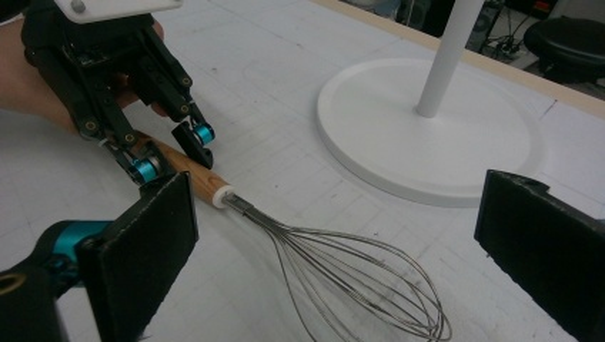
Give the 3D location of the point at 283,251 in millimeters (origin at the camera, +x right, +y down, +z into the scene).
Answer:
(-12, 52, 199)

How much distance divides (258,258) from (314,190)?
0.068 m

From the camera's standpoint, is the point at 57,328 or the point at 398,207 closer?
the point at 57,328

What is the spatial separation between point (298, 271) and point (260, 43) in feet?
1.053

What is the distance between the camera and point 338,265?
194mm

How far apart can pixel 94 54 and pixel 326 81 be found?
0.218m

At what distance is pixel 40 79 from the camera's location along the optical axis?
0.665ft

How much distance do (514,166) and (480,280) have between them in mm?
105

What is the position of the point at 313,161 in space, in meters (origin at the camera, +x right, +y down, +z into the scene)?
(0.009, -0.007, 0.257)

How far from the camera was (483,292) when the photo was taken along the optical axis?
183 mm

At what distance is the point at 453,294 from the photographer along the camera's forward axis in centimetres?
18.3

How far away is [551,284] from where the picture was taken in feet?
0.231

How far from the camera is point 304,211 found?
0.728 feet

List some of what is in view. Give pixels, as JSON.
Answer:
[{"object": "whisk wires", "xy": [357, 281]}]

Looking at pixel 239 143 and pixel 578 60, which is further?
pixel 578 60

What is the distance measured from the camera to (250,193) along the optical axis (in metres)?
0.232

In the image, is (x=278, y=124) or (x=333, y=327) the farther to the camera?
(x=278, y=124)

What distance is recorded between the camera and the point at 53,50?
0.189m
